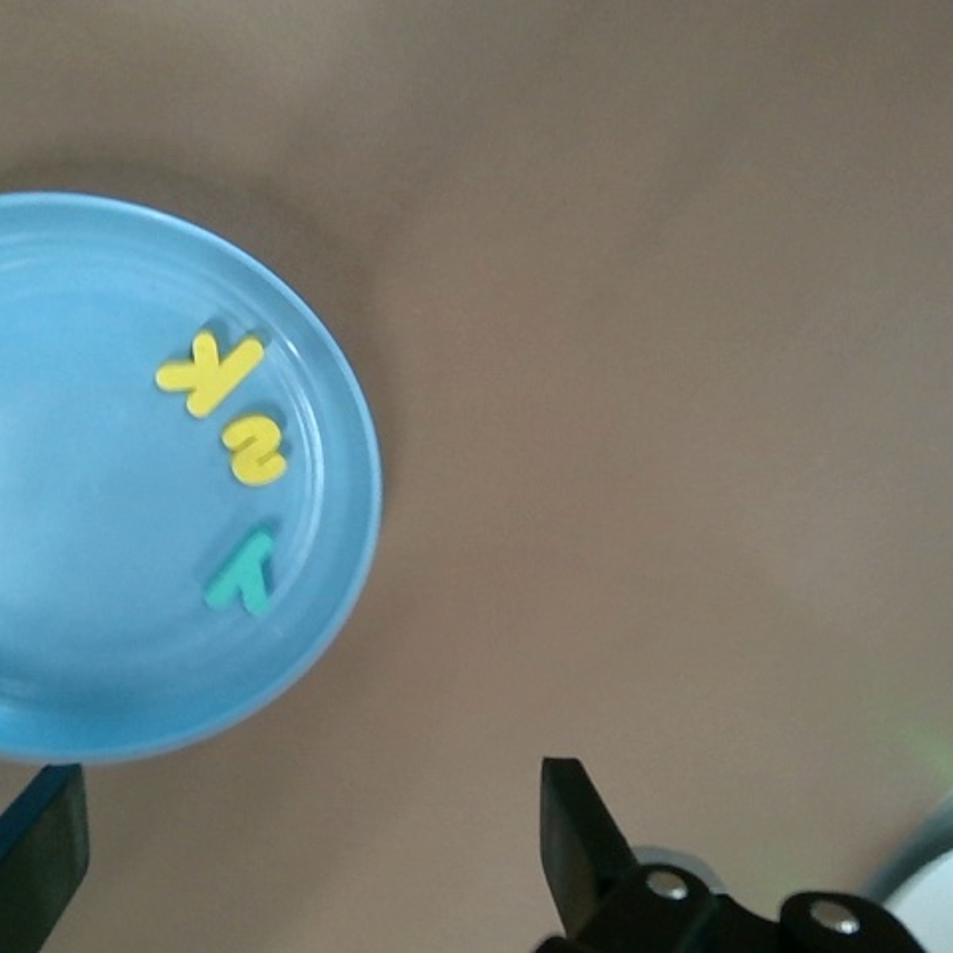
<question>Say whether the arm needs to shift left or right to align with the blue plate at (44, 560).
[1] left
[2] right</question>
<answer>[1] left</answer>
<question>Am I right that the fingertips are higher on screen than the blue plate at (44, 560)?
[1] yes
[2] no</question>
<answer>[2] no</answer>
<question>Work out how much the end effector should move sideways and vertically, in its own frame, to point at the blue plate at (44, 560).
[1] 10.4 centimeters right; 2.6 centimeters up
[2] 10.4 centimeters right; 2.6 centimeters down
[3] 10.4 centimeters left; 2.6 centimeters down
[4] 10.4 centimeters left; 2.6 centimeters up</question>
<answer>[4] 10.4 centimeters left; 2.6 centimeters up</answer>
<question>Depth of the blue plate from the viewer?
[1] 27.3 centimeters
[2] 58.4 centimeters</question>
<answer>[1] 27.3 centimeters</answer>
